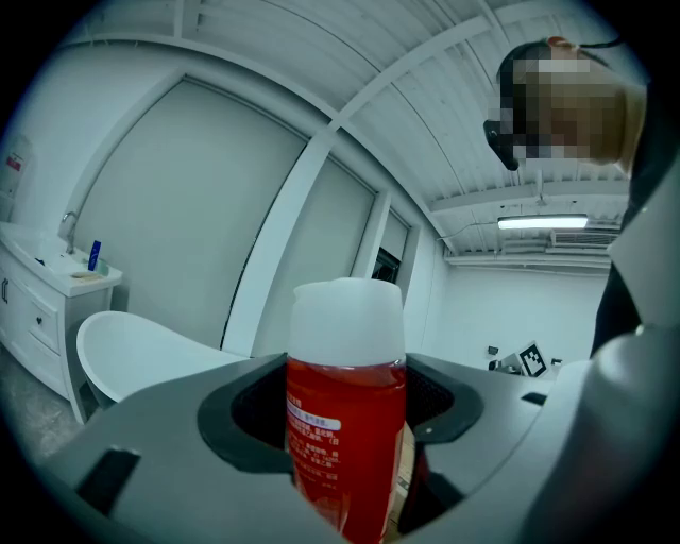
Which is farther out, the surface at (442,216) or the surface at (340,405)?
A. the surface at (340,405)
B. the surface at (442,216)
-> B. the surface at (442,216)
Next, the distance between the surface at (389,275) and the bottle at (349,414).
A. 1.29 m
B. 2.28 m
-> B. 2.28 m
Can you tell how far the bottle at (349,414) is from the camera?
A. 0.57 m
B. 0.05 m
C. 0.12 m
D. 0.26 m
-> B. 0.05 m
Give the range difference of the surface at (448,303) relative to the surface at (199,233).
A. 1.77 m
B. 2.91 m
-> A. 1.77 m
